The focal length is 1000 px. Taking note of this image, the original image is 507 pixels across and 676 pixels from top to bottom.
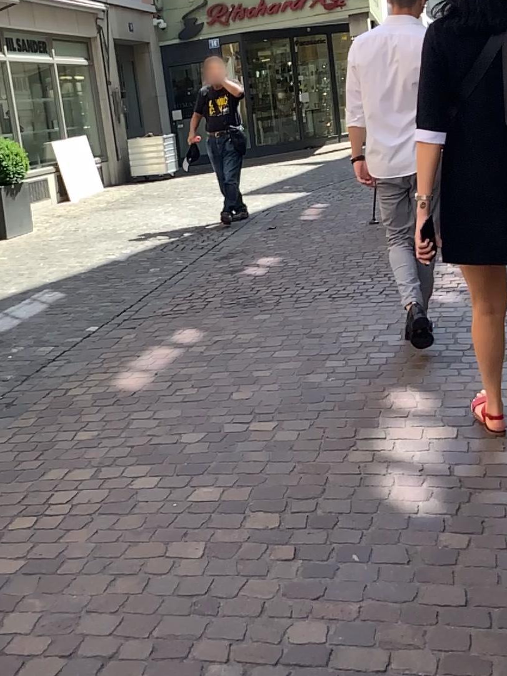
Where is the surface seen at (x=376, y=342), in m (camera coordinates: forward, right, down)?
(5.00, 0.60, 0.02)

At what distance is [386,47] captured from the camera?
447 cm

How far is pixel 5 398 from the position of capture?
4.76 m

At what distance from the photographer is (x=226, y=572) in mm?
2801

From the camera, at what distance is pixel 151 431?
4048mm

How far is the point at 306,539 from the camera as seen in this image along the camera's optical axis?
9.69 ft

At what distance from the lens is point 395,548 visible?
2855mm

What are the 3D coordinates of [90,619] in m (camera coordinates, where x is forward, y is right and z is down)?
(2.62, -0.42, 0.73)

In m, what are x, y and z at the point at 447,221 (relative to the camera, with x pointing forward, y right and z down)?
(3.14, 0.60, -0.37)

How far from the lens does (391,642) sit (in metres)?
2.39

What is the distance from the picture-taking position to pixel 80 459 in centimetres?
381

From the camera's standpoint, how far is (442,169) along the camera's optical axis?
3.11 metres
